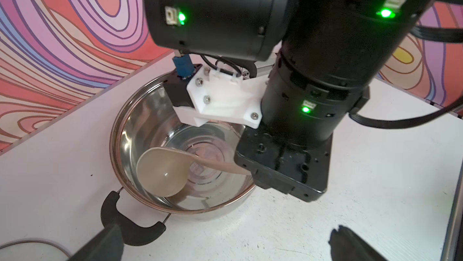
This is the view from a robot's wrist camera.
the black loop handle seen at [138, 236] L-R distance from jaws (inches):
4.0 to the left
the steel pot seen at [149, 126] left-right relation to gripper:
left
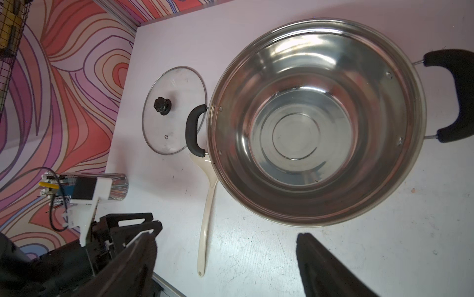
the wide steel pot seen at [316, 112] L-R distance from jaws (inches):
6.5 to the right
